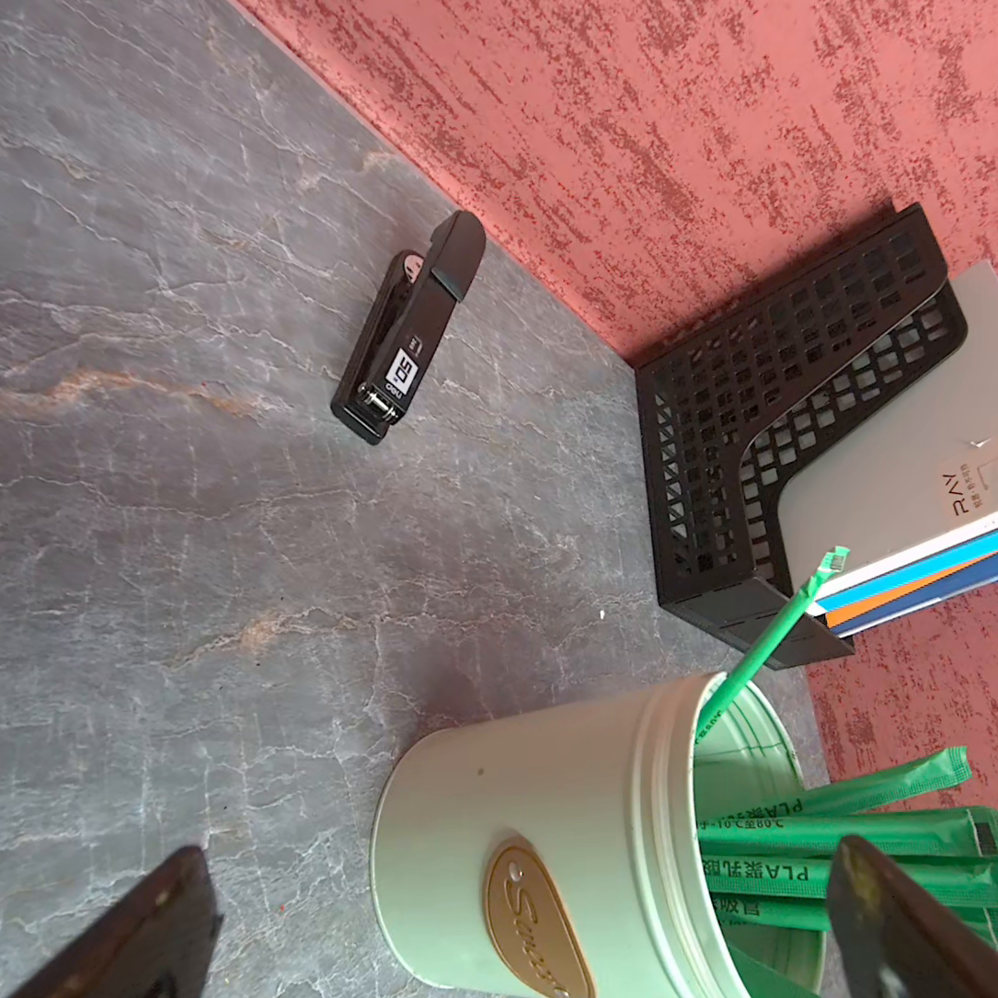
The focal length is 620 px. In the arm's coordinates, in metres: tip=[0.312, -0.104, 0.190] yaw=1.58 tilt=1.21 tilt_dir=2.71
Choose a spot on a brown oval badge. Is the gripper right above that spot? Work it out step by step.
Brown oval badge: pixel (537, 920)
Spot straight below the gripper: (99, 898)
Gap right in the picture ≈ 0.107 m
Gap up in the picture ≈ -0.006 m
Picture right, in the arm's axes = (cos(yaw), sin(yaw)) = (cos(1.58), sin(1.58)) = (-0.009, 1.000)
Picture up, in the arm's axes = (-sin(yaw), cos(yaw)) = (-1.000, -0.009)
Move = gap right × picture right + gap up × picture up = 0.107 × (-0.009, 1.000) + (-0.006) × (-1.000, -0.009) = (0.005, 0.107) m
New position = tip + move = (0.312, -0.104) + (0.005, 0.107) = (0.317, 0.003) m
Distance to move = √(0.005² + 0.107²) = 0.107 m
Lined up (within 0.02 m)? 0.107 ≥ 0.02, so no
